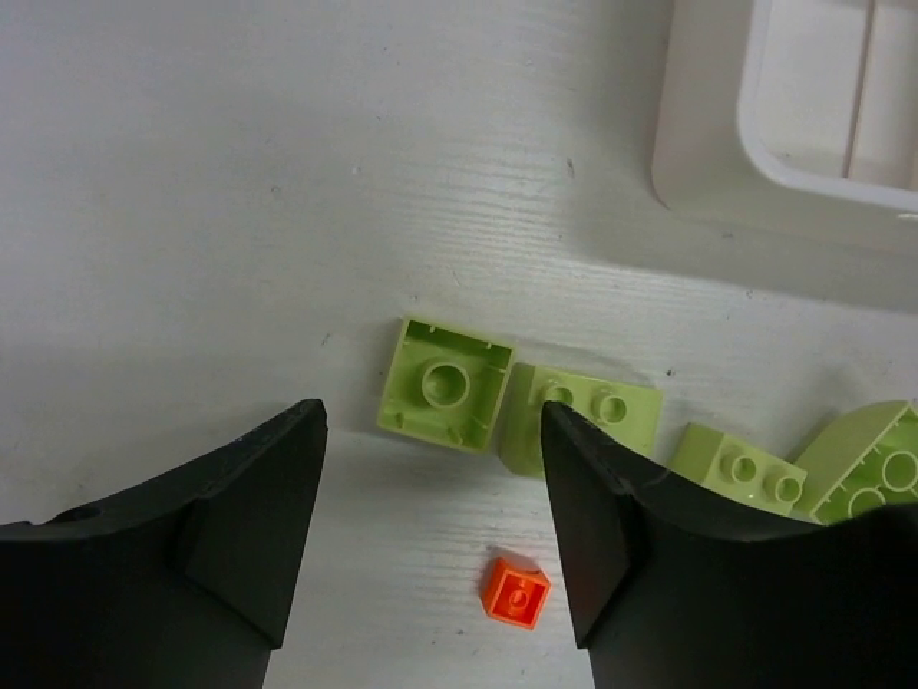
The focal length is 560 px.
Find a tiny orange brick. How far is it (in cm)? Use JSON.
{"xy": [517, 592], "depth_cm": 17.1}
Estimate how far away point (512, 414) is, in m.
0.162
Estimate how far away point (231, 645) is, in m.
0.090
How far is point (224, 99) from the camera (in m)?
0.159
